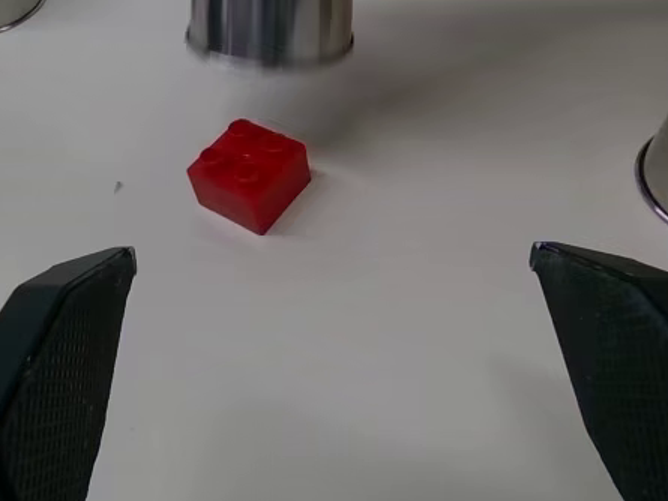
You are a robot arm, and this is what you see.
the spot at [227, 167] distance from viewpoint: 8.1 inches.
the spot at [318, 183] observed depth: 8.8 inches.
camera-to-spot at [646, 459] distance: 3.0 inches.
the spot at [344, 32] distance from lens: 7.7 inches.
